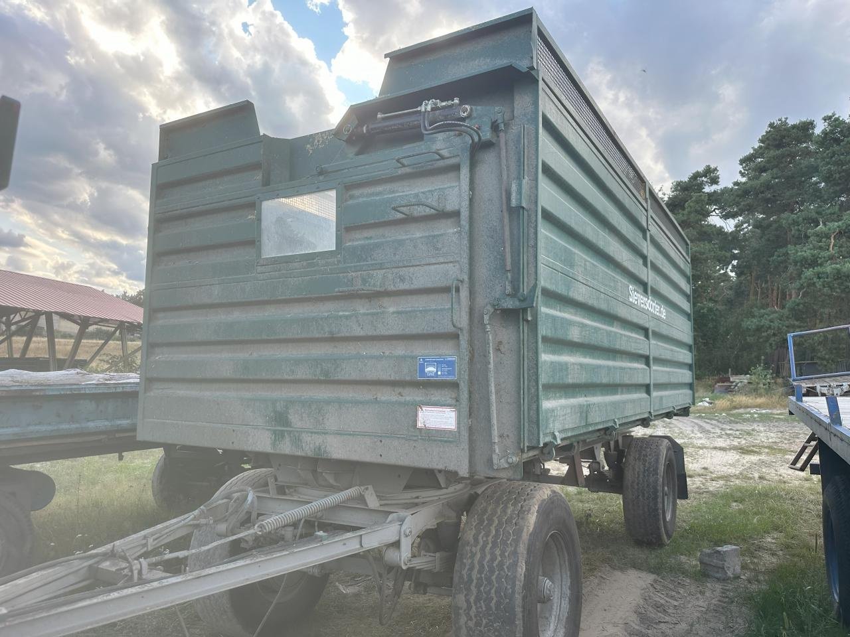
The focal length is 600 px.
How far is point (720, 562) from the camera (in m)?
4.58
